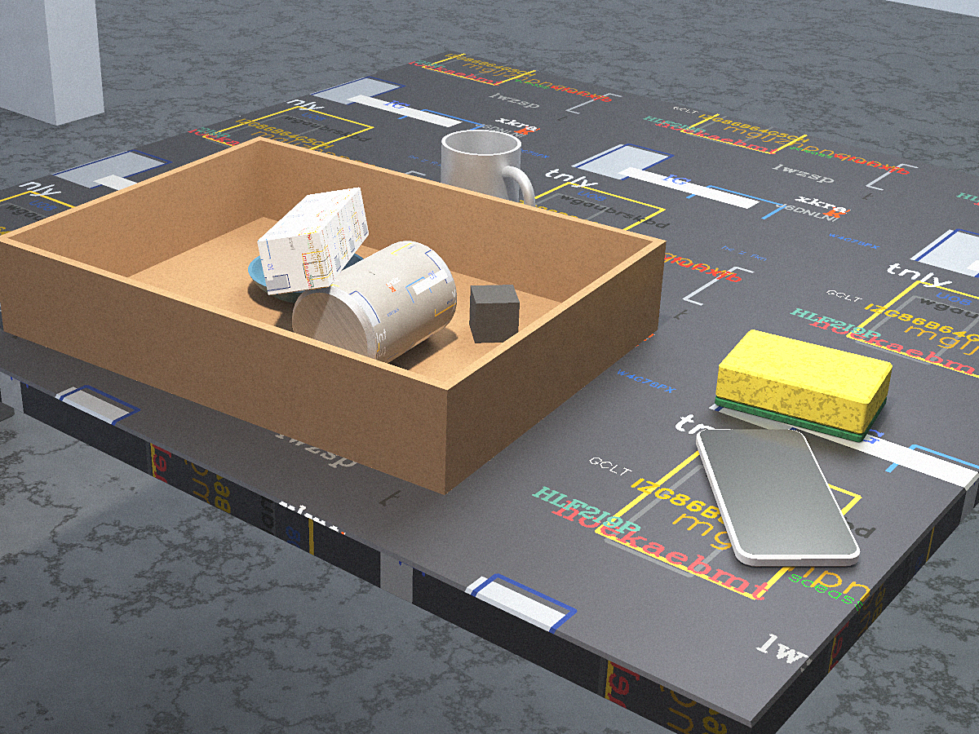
In camera coordinates, the phone at <775, 499> has a depth of 93.7 centimeters.
The distance of the block at <493, 313> from the can at <381, 302> is about 11.2 centimeters.
Taking depth into account, the surface at <117, 289> and the phone at <775, 499> are 47.0 centimeters apart.
The difference in camera distance, the surface at <605, 186> minus the block at <493, 313>, is 33.6 centimeters.
Seen from the camera, the surface at <63, 103> lies at a depth of 379.7 centimeters.
From the lens, the box at <313, 241> is about 101.9 centimeters away.
